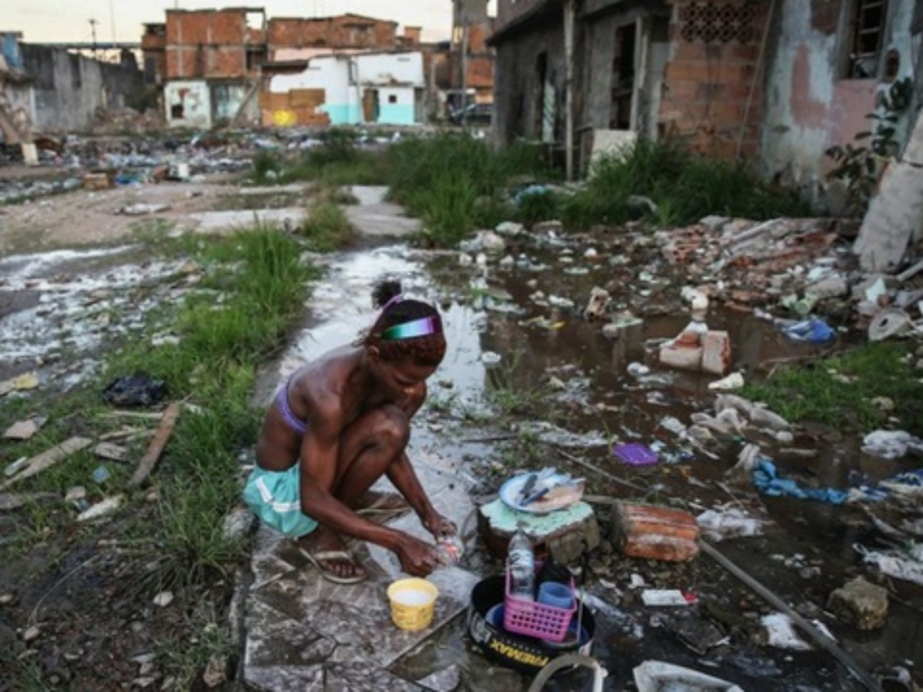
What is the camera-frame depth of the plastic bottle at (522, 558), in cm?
193.2
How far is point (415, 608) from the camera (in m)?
2.043
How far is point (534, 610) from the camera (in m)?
1.858
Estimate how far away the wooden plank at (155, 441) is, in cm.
327.1
